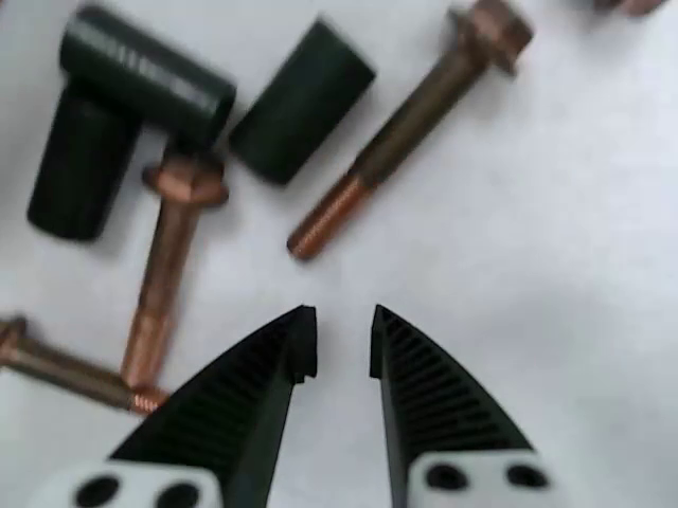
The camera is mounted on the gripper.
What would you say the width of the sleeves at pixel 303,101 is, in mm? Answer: Best guess: 18 millimeters.
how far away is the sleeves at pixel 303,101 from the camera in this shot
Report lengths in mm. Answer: Maybe 112 millimeters.
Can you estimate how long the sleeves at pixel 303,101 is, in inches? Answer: It measures roughly 1.5 inches.
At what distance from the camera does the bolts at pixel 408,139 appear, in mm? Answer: The camera is 123 millimeters from the bolts at pixel 408,139.
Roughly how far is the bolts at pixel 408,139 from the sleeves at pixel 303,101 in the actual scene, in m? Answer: Estimated: 0.029 meters.
